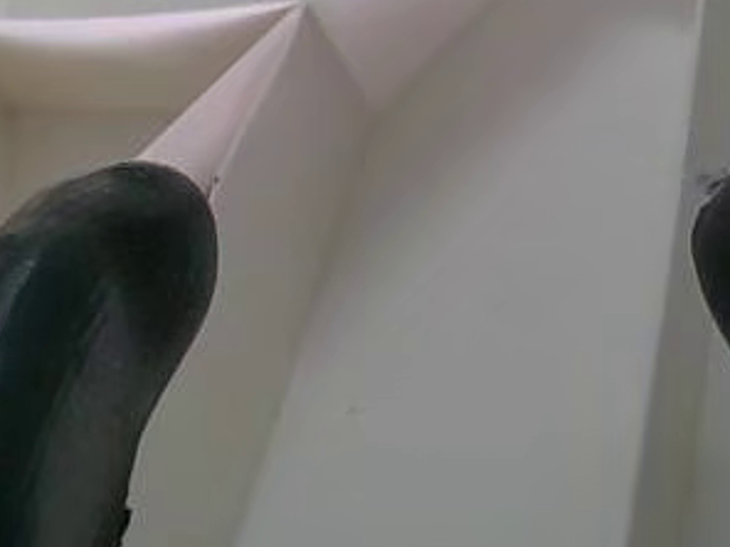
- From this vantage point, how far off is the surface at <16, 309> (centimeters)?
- The depth is 7cm.
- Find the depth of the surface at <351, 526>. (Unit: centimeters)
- The camera is 14cm from the surface at <351, 526>.
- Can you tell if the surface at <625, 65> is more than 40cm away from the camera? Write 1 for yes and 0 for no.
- 0
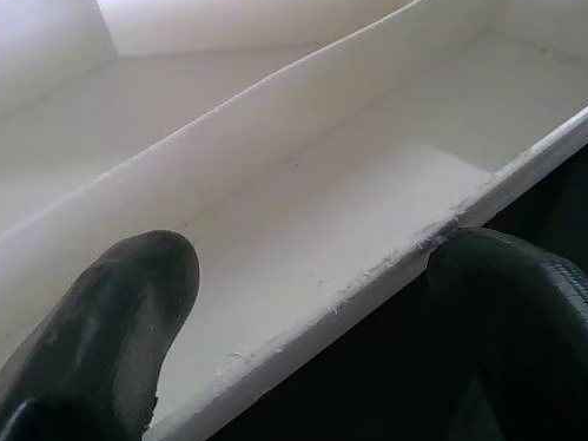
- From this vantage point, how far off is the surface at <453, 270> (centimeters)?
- The depth is 9cm.
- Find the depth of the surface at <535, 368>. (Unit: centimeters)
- The camera is 7cm from the surface at <535, 368>.
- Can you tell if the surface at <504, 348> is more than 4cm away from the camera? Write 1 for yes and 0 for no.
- 1
